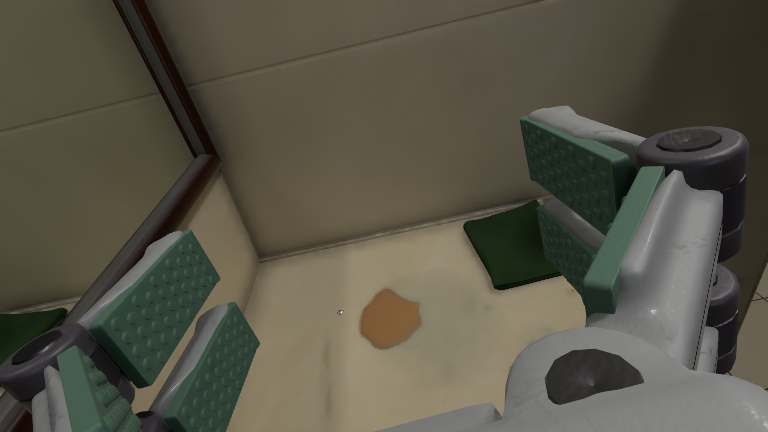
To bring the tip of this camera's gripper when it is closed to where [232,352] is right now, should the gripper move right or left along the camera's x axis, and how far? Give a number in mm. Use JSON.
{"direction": "left", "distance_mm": 46}

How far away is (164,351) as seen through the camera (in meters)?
0.099

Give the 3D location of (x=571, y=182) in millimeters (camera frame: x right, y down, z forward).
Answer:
(44, -8, 94)

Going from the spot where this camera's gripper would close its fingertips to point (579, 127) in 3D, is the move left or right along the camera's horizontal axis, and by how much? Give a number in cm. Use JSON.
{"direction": "right", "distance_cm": 4.8}

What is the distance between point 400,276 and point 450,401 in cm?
21.1

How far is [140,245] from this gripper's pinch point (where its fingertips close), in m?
0.342

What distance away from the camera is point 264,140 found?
587 millimetres

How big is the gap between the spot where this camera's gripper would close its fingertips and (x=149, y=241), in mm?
346

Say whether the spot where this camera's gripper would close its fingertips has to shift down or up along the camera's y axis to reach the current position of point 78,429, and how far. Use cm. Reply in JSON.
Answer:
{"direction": "down", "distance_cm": 2.0}

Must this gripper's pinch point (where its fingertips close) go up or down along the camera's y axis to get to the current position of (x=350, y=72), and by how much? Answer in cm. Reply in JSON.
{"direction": "up", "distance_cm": 20.7}

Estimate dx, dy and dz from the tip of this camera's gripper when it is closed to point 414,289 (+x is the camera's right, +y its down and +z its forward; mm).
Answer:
(47, 95, 437)

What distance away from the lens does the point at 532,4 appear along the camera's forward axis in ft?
1.687

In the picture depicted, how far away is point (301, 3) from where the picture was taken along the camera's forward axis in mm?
495

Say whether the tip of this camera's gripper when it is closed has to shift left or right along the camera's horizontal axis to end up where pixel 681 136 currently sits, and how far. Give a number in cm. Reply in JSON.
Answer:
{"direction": "right", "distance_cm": 5.6}

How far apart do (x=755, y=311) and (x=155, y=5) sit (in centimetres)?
186.0

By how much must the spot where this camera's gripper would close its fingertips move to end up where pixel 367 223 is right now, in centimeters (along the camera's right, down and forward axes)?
(-2.5, 0.3, 54.9)

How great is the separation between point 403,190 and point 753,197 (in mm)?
627

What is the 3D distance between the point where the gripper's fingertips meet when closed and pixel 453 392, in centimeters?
35.5

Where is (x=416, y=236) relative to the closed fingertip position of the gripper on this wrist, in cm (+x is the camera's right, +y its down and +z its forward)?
(5.8, 2.5, 54.1)

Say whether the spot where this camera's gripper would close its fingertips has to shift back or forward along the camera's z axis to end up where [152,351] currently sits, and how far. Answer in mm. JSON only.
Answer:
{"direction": "back", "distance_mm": 32}
